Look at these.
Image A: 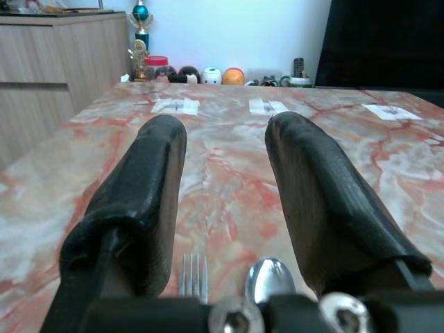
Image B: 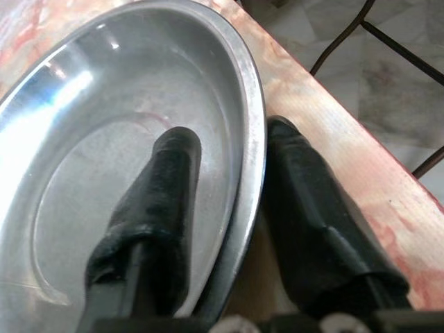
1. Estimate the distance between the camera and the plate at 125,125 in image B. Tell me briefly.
158 millimeters, roughly.
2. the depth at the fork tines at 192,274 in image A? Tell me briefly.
Somewhere near 247 millimeters.
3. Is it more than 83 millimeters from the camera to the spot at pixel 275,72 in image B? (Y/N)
Y
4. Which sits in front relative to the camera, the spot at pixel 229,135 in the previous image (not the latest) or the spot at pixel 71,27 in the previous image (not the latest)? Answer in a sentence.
The spot at pixel 229,135 in the previous image (not the latest) is closest.
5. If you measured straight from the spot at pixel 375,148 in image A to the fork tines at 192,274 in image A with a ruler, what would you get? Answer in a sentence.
That's roughly 398 millimeters.
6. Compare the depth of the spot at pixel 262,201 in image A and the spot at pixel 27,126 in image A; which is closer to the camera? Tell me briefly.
Closer: the spot at pixel 262,201 in image A
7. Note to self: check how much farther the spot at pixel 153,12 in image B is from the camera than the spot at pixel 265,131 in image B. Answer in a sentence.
It's 62 millimeters deeper.
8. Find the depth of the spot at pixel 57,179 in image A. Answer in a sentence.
I'd say 371 millimeters.
